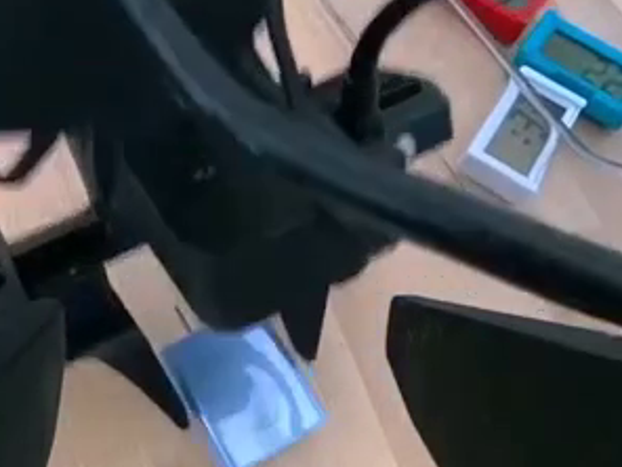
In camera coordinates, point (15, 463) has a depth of 3.1 in.
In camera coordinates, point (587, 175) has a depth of 14.6 in.
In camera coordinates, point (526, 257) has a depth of 2.9 in.
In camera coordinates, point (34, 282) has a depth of 7.4 in.
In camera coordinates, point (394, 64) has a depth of 14.8 in.
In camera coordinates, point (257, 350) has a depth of 10.7 in.
